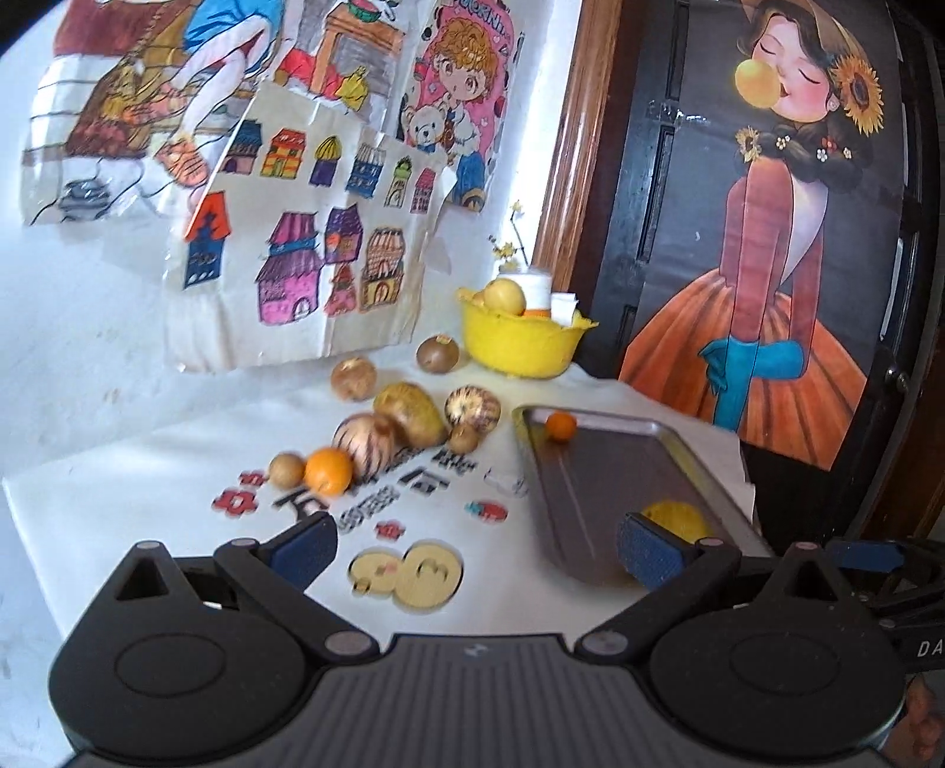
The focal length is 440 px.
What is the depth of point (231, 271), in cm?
32.7
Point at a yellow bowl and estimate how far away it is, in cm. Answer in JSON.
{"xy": [530, 348], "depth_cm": 59.7}
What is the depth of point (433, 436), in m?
0.37
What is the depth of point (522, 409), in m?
0.49
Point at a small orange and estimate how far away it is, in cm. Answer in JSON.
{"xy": [329, 468], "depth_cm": 28.2}
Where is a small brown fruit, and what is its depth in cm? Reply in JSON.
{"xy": [355, 374], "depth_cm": 43.6}
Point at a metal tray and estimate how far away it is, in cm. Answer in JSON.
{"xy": [621, 465], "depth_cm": 42.8}
